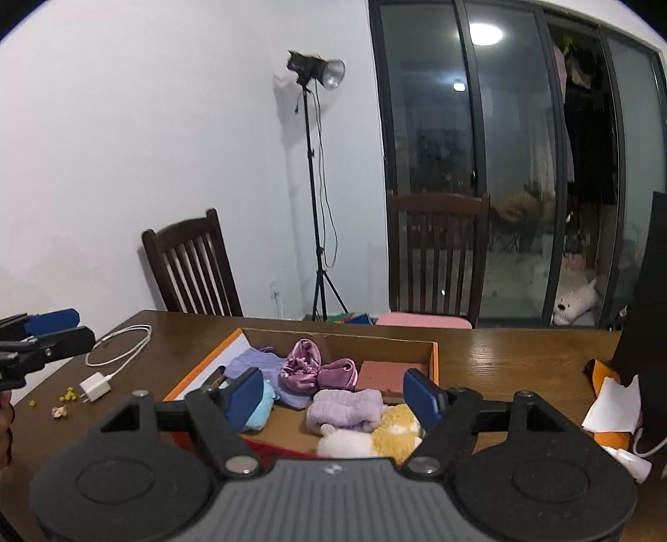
From the viewpoint of this photo, the point at (414, 317) is 1.22 metres away.
From the viewpoint of this photo, the point at (550, 346) is 0.49 metres away.
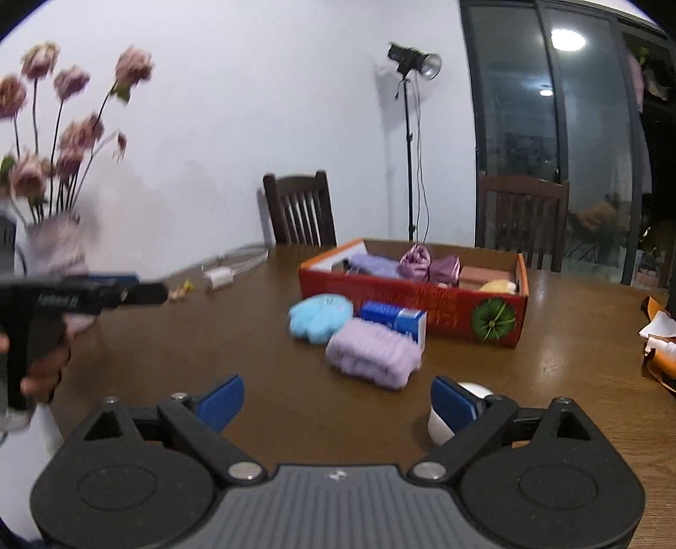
From the viewpoint of this photo, the point at (513, 419) is 0.08 metres away.
From the viewpoint of this photo, the point at (444, 248) is 0.58 metres away.
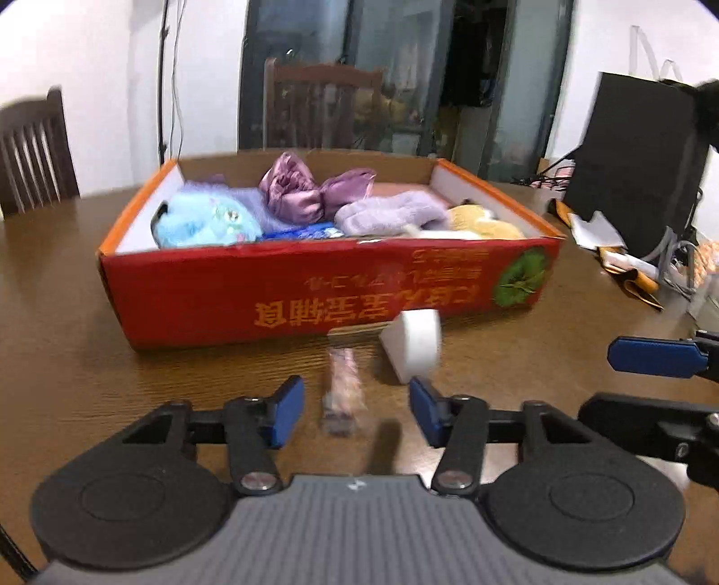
From the viewpoint of this photo, the point at (527, 183) is 1.93 metres away.
From the viewpoint of this photo, the point at (157, 164) is 1.44 metres away.
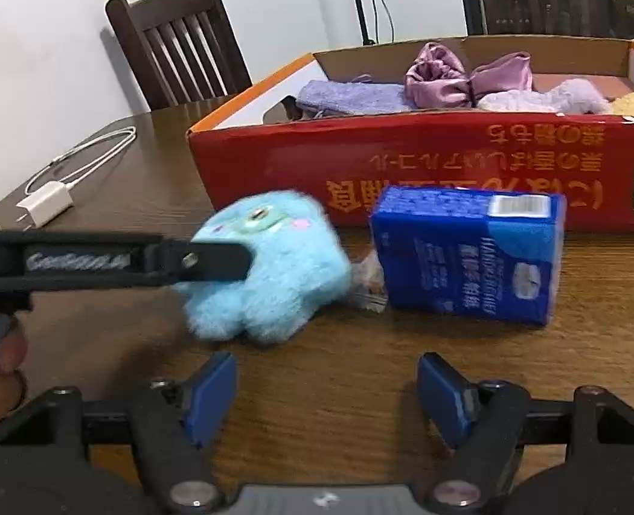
From the viewpoint of this photo, the point at (272, 88) is 0.36 metres away.
From the viewpoint of this photo, the point at (34, 3) is 0.58 metres away.
